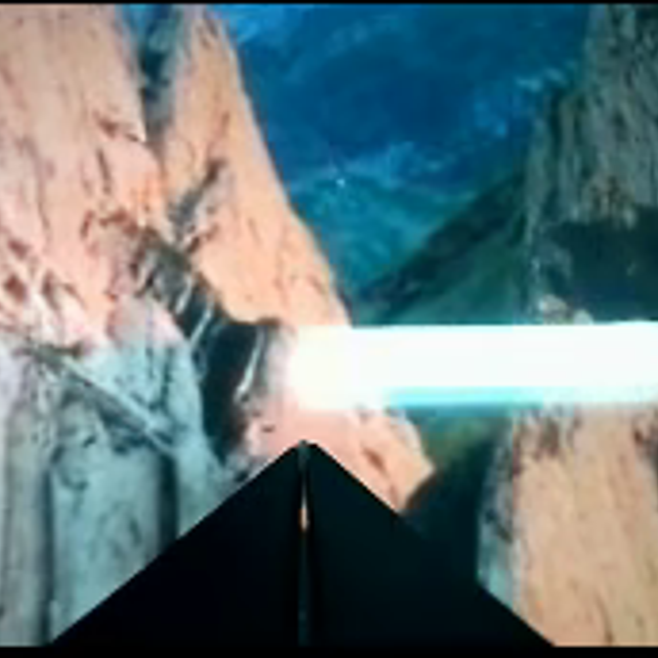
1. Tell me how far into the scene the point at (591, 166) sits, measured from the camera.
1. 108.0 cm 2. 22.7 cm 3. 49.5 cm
3. 49.5 cm
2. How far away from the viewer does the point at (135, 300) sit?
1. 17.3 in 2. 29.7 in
1. 17.3 in
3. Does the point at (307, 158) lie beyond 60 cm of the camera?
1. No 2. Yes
1. No
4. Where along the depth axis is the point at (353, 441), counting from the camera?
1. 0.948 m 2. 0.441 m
2. 0.441 m
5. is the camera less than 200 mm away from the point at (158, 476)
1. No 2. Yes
1. No
